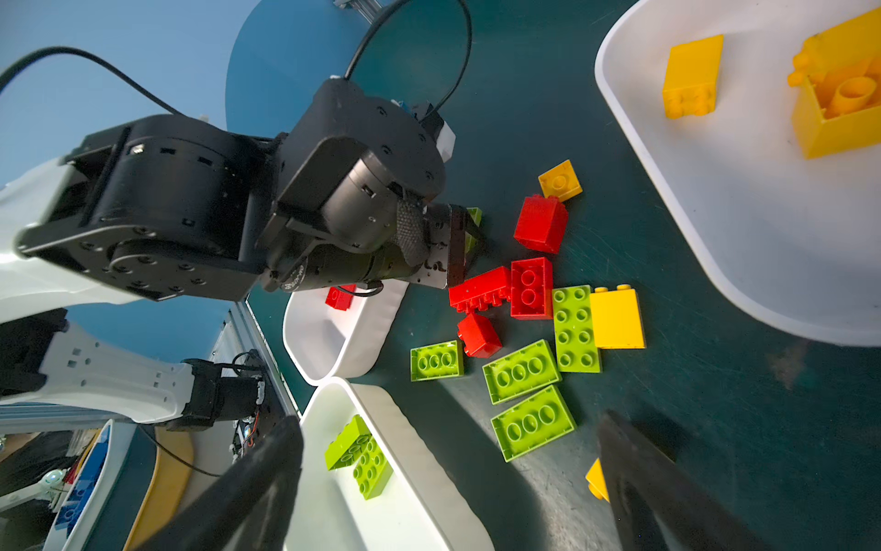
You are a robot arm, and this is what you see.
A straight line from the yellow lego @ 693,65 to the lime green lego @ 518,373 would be twenty-six centimetres long.
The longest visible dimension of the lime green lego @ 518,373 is six centimetres.
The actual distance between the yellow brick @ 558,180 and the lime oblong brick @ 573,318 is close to twelve centimetres.
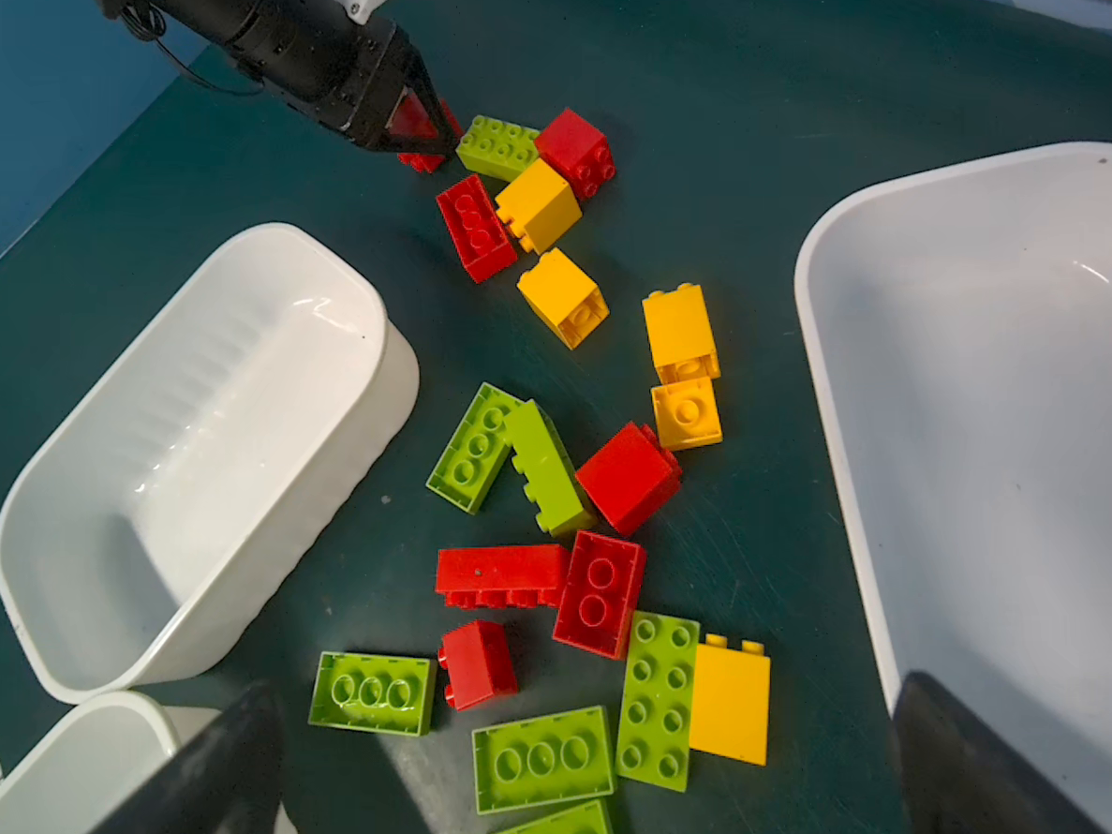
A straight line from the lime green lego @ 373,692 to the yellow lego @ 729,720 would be eighteen centimetres long.
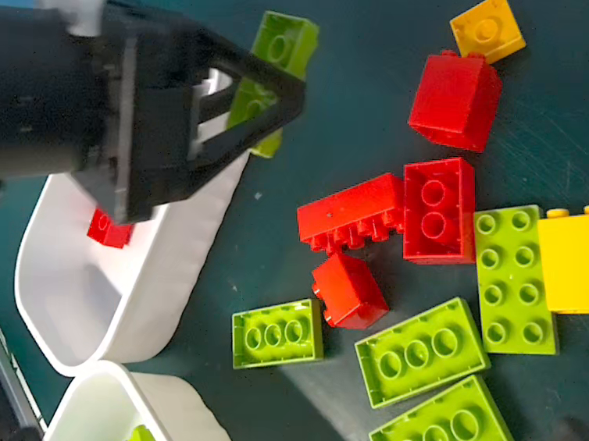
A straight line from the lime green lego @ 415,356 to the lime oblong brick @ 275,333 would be nine centimetres long.
